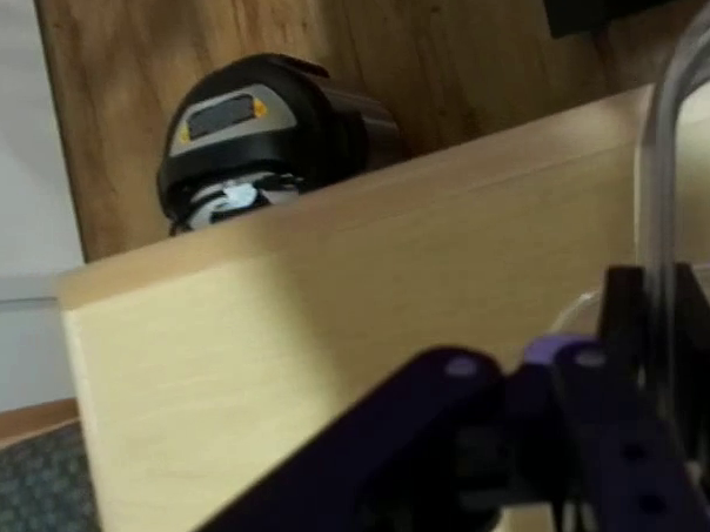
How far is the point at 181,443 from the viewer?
1.641 ft

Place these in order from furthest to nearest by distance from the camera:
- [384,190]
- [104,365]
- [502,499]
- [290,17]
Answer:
1. [290,17]
2. [104,365]
3. [384,190]
4. [502,499]

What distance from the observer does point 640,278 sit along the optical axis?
15.8 centimetres

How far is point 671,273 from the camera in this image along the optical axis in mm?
149

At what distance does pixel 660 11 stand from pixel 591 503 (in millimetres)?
1120

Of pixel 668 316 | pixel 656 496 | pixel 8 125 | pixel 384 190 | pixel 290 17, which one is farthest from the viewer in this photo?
pixel 8 125

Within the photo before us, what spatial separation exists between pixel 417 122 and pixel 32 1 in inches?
32.18

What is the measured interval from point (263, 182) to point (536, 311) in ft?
2.42

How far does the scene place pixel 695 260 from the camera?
34.7 centimetres

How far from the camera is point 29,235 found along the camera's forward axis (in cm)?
152.4

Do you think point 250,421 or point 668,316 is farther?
point 250,421

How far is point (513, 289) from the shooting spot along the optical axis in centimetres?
39.2

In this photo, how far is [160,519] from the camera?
20.03 inches

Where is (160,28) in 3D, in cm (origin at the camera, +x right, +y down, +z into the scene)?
(-32.4, -40.5, 152.8)

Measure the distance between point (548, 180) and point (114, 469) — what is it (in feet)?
1.01

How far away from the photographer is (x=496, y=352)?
39.8 centimetres

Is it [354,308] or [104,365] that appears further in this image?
[104,365]

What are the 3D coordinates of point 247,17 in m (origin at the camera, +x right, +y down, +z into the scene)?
(-0.170, -0.405, 1.432)

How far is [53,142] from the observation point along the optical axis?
1.62m

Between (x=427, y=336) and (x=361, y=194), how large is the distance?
0.08m

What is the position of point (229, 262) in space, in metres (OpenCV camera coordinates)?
(-0.065, -0.002, 0.478)

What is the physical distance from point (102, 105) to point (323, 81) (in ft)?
1.94

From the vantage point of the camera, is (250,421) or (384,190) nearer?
(384,190)
